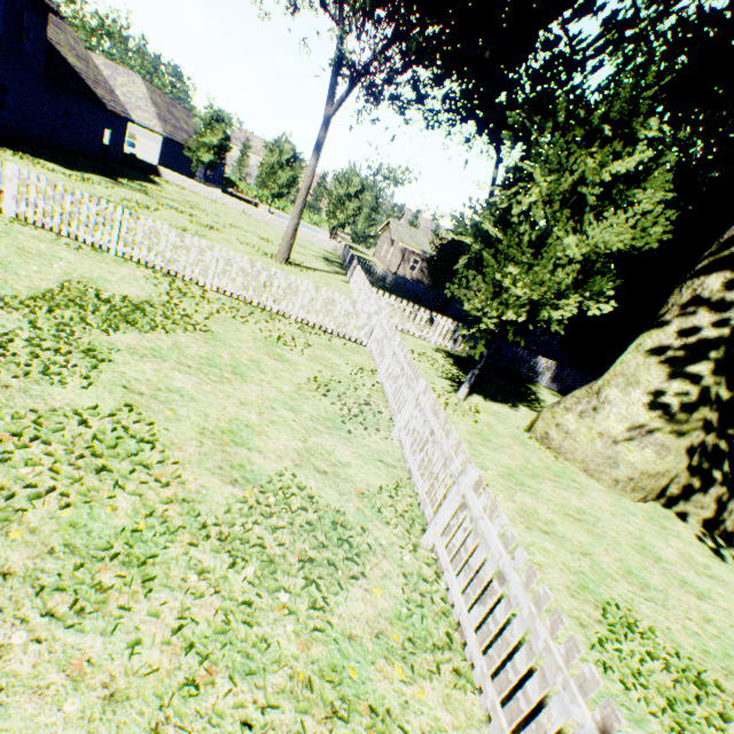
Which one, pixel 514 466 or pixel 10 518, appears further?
pixel 514 466

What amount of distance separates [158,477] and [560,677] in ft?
13.1

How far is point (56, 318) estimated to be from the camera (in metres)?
6.04

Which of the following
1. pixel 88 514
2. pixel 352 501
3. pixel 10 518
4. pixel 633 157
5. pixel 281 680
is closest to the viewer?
pixel 281 680

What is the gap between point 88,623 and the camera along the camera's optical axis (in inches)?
105

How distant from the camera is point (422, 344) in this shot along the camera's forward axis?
50.3ft

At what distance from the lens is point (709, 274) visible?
859cm

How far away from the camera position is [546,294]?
8180mm

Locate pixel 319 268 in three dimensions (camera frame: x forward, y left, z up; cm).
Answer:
(2266, 294, 605)

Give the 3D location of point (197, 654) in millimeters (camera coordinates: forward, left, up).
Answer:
(2773, 1278, -2171)

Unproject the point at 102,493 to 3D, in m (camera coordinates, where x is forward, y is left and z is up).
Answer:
(3.63, 2.61, -1.25)

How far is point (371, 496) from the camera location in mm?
5246

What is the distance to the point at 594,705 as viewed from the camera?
3.71m

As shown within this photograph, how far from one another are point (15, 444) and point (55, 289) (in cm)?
460

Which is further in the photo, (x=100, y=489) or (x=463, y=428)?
(x=463, y=428)

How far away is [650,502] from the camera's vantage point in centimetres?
951

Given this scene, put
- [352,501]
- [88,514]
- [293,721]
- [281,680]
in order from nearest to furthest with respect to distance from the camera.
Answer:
[293,721], [281,680], [88,514], [352,501]

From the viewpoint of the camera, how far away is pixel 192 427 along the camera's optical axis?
5.03 meters

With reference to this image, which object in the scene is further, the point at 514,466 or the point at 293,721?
the point at 514,466

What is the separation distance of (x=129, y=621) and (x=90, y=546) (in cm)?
78

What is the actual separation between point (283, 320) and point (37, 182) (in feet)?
22.1

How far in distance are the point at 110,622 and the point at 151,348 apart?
4.72 meters

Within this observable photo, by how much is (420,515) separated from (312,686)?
2762 mm
